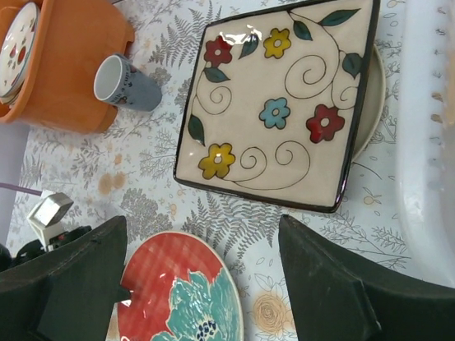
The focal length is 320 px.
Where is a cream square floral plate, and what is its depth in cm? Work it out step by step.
Position in the image: (274, 105)
Endpoints: (255, 199), (294, 4)
Apparent span = sqrt((294 - 255)**2 + (199 - 4)**2) = 199 px
Real span ~ 21.2 cm
Distance = focal length * real span / apparent span = 320 * 21.2 / 199 = 34.1 cm
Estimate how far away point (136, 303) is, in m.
0.46
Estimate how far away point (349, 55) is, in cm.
30.1
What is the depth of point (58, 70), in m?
0.48
